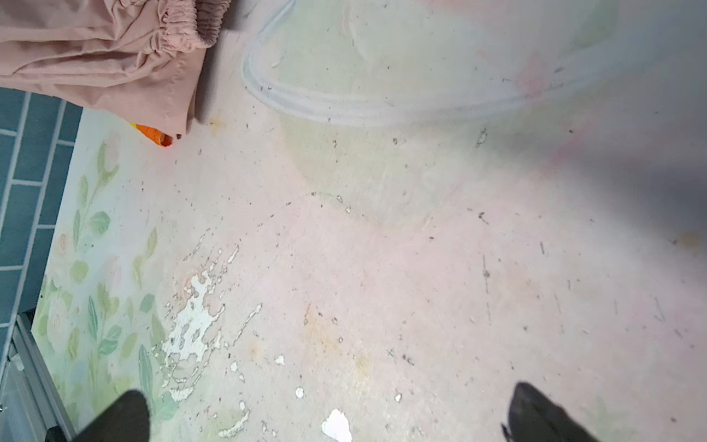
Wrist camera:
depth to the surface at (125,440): 82mm.
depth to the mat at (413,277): 207mm.
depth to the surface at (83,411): 403mm.
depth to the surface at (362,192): 225mm.
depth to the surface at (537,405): 90mm.
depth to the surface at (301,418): 244mm.
